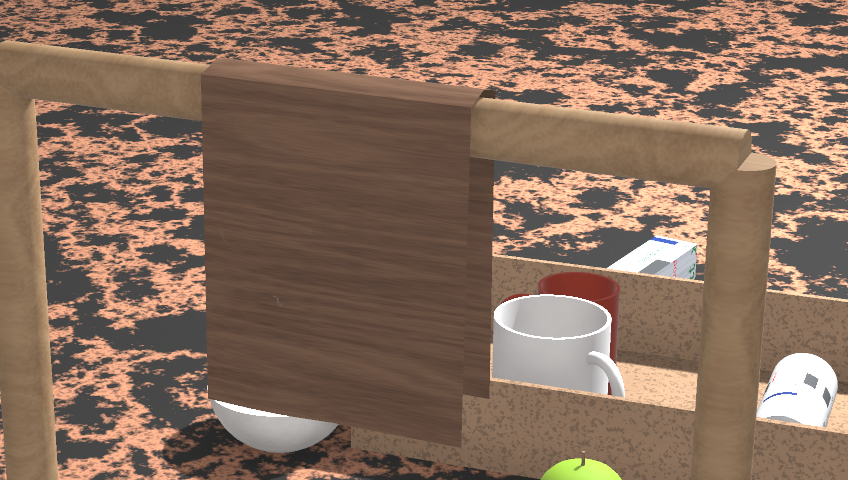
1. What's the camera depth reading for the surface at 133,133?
About 224 cm.
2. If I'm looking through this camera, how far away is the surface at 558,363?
Roughly 141 cm from the viewpoint.
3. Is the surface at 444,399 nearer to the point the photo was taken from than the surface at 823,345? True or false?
true
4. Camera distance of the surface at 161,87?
Its depth is about 88 cm.
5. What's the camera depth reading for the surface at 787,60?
Roughly 260 cm.
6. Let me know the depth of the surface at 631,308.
Its depth is about 162 cm.
